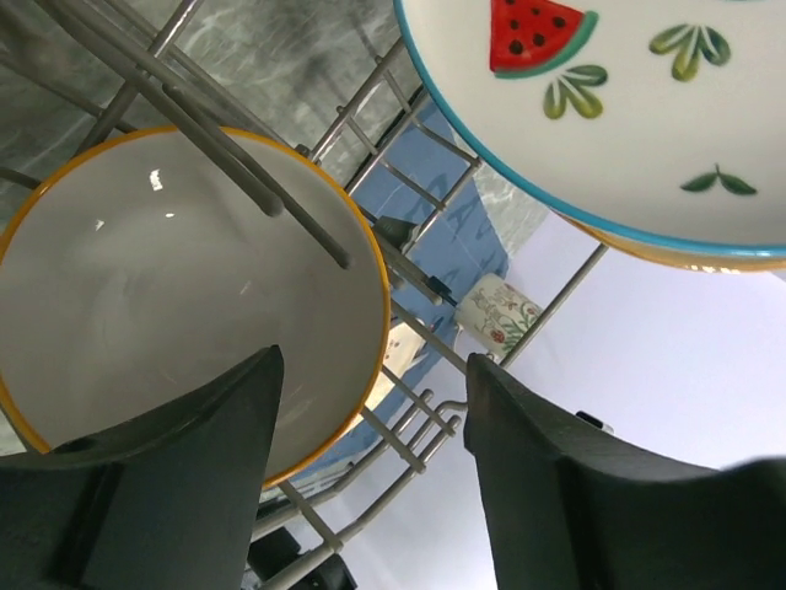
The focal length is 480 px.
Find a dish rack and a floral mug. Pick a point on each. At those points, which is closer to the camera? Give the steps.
Dish rack: pixel (181, 97), depth: about 14.1 cm
Floral mug: pixel (495, 312), depth: about 72.0 cm
Depths: 14.1 < 72.0
Closer to the camera: dish rack
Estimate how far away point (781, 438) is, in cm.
71.3
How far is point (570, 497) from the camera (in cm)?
5.5
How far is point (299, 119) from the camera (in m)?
0.251
